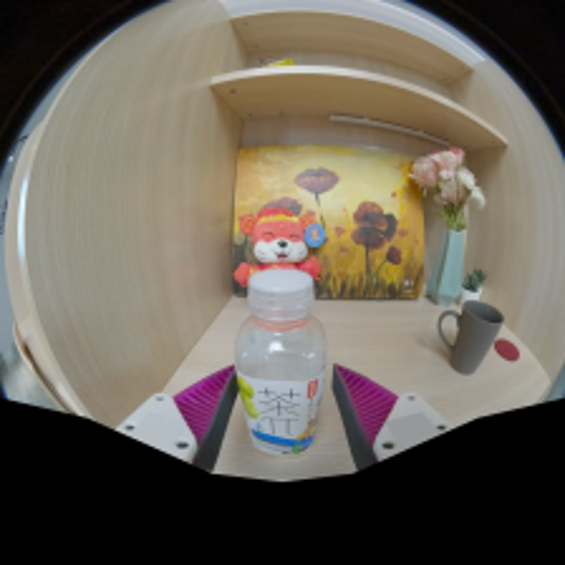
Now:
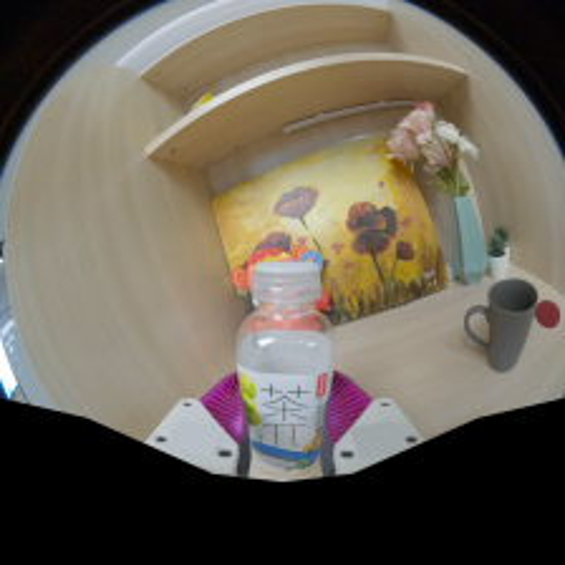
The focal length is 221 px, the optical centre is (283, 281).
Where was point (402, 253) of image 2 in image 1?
[391, 256]
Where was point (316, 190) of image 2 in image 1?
[337, 177]
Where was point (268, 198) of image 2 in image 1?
[293, 166]
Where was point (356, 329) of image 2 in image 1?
[334, 307]
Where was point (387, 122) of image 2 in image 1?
[417, 148]
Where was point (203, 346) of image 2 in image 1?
[195, 276]
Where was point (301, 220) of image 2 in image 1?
[316, 196]
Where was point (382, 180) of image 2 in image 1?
[395, 191]
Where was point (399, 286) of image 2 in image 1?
[380, 283]
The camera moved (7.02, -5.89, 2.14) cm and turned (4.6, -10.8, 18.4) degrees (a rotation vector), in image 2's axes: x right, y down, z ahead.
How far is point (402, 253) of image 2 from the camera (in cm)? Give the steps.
Match in image 1: (391, 256)
Lens distortion: too large to triangulate
Estimated depth ~ 43.0 cm
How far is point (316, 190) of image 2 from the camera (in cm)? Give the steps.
Match in image 1: (337, 177)
Lens distortion: too large to triangulate
Estimated depth ~ 46.6 cm
